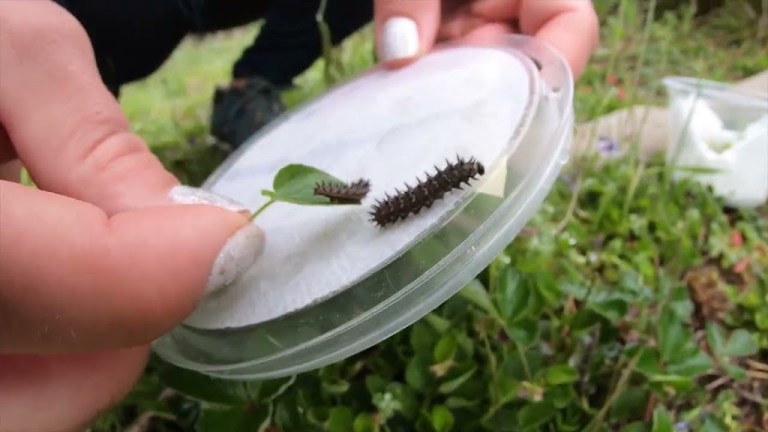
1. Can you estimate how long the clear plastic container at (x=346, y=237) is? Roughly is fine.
around 9 centimetres
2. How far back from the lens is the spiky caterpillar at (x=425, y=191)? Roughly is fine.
around 22 centimetres
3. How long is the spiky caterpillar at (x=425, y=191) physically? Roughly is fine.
around 2 centimetres
